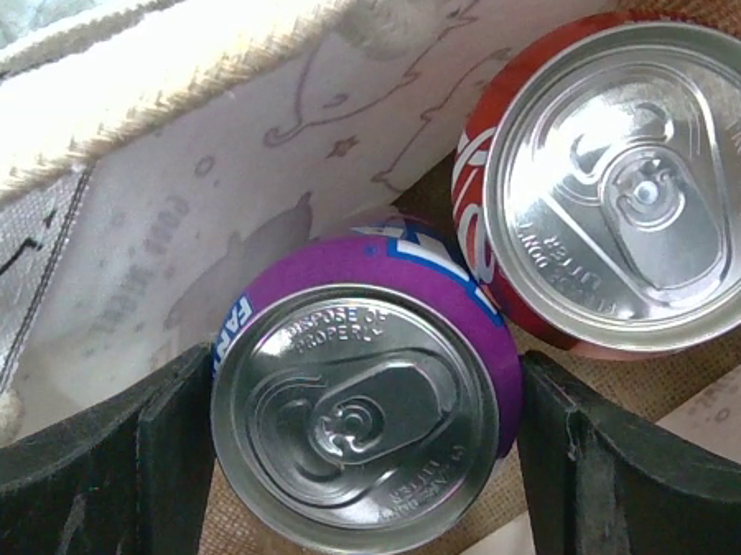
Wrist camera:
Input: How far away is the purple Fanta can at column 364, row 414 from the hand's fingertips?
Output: approx 3.6 centimetres
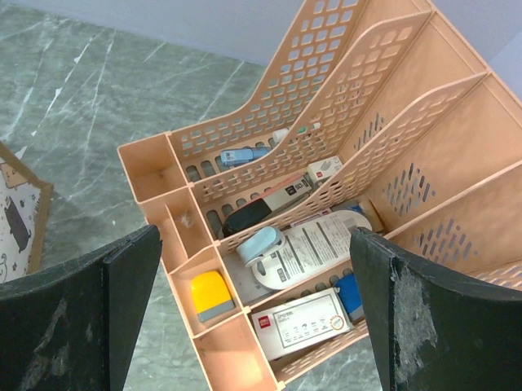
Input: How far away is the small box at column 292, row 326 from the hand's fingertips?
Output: approx 27.9 centimetres
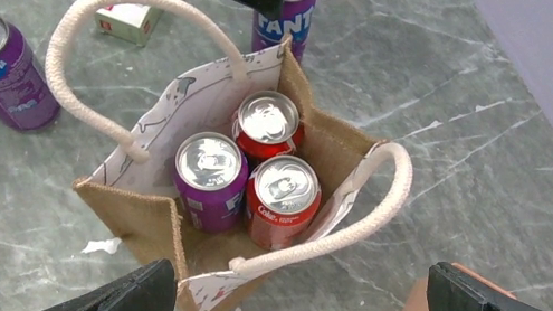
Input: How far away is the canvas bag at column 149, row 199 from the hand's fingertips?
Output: approx 20.4 centimetres
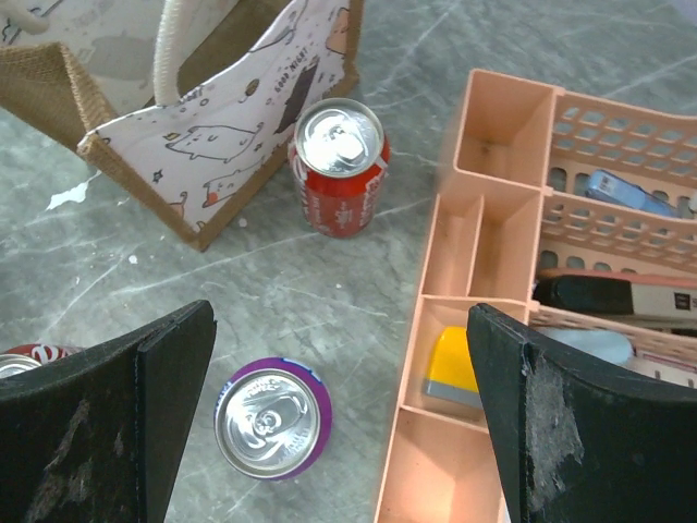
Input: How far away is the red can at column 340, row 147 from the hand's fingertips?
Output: approx 13.8 centimetres
